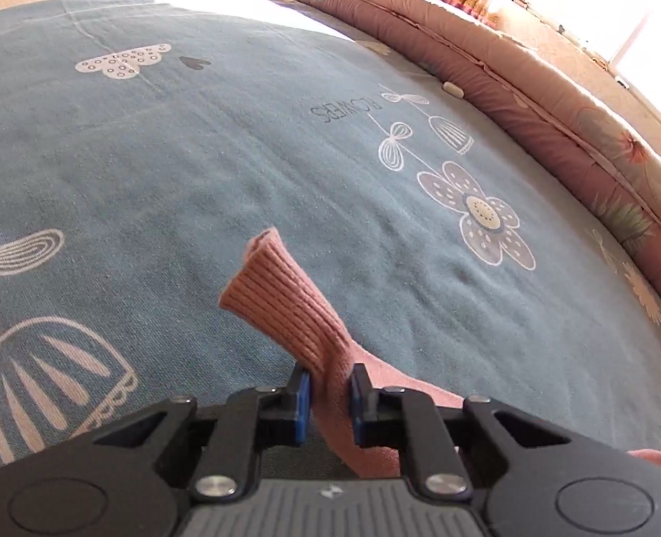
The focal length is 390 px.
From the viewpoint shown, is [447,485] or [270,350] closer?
[447,485]

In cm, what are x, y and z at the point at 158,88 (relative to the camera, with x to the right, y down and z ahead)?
(-17.8, -18.8, 34.8)

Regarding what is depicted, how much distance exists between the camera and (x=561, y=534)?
4.3 cm

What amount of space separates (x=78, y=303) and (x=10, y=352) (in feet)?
0.17

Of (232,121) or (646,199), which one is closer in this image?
(232,121)

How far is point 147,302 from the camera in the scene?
208 millimetres

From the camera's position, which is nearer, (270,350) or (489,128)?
(270,350)

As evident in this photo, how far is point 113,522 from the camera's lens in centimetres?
4.6

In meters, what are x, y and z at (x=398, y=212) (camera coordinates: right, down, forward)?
(0.065, -0.053, 0.364)

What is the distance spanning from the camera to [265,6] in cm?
71.8

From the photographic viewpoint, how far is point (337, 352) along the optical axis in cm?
13.8

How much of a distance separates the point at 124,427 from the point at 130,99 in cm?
35.0

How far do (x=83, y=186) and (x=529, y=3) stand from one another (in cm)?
265.9

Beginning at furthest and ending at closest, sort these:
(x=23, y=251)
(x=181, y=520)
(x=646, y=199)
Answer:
(x=646, y=199) > (x=23, y=251) > (x=181, y=520)

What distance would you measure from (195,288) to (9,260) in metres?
0.13

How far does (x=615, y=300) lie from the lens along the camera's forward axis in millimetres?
496

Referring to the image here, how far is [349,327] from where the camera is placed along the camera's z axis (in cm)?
25.8

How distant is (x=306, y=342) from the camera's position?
135mm

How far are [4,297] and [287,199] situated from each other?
224mm

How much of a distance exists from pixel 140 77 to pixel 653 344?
844mm

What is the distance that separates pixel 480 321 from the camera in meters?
0.32

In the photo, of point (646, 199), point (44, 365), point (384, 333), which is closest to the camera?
point (44, 365)

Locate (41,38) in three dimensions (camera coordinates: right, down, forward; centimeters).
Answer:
(-37.2, -30.1, 33.4)
